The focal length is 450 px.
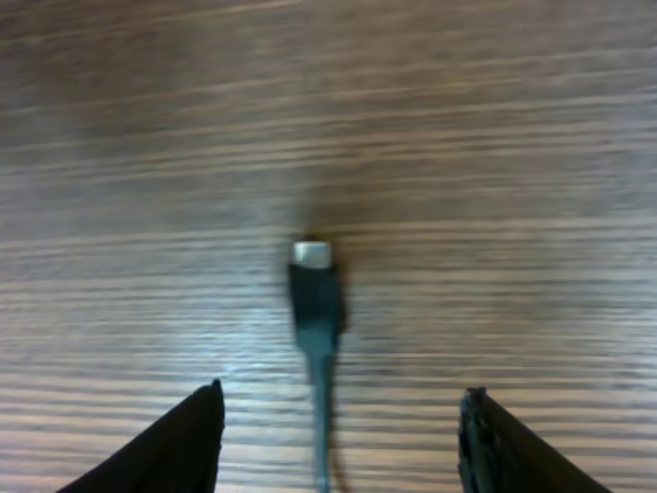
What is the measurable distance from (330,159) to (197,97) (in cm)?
3.3

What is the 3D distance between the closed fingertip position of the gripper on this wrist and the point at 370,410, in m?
0.03

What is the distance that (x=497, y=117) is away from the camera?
93 millimetres

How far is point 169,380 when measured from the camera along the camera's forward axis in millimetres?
134

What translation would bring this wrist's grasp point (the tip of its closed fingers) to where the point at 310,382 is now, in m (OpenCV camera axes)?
(-0.008, 0.004, 0.031)

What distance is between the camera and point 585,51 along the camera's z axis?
0.281 feet

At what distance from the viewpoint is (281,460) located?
0.453 feet

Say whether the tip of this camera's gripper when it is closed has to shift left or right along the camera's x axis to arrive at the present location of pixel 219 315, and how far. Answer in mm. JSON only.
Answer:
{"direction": "left", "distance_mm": 32}

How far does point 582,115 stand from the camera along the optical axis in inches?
3.53

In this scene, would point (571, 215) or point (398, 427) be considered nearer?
point (571, 215)

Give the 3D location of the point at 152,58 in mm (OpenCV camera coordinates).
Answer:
(-40, -42, 101)

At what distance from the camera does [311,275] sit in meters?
0.11

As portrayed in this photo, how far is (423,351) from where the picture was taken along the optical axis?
116 millimetres

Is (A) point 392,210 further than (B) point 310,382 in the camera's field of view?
No

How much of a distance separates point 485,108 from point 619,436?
0.308 ft

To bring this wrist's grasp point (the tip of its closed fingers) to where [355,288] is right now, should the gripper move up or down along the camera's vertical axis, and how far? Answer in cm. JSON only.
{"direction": "up", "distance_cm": 2.4}

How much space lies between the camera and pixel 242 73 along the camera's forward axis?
9.9 centimetres

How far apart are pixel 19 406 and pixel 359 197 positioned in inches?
5.28

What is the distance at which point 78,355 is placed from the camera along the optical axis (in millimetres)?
136

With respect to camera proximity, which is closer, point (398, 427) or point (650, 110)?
point (650, 110)

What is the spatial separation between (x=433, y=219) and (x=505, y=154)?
0.070ft

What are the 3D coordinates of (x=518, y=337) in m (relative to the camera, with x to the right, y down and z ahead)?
(0.048, 0.023, 0.110)

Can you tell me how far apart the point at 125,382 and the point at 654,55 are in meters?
0.16

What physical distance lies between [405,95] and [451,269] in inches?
1.65

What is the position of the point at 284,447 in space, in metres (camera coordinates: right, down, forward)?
(-0.013, 0.061, 0.136)
